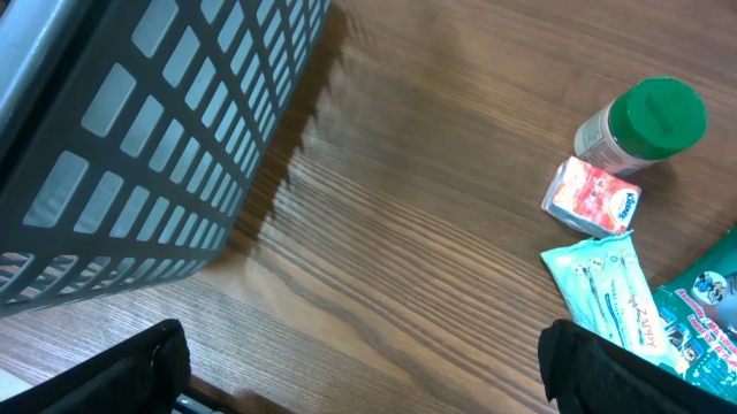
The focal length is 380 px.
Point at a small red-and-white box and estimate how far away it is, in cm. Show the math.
Location: (591, 197)
Edge pixels: (577, 230), (605, 171)
Apparent span = √((605 - 577)² + (230 - 171)²) = 65 px
Real span ≈ 6.2 cm
Distance = focal length · real span / apparent span = 380 · 6.2 / 65 = 36.2 cm
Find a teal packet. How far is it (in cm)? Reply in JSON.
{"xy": [608, 286], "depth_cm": 32.4}
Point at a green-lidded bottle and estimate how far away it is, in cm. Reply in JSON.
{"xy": [643, 119], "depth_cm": 30.1}
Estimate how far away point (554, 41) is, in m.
0.415
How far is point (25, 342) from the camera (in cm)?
34.1
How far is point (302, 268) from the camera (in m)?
0.357
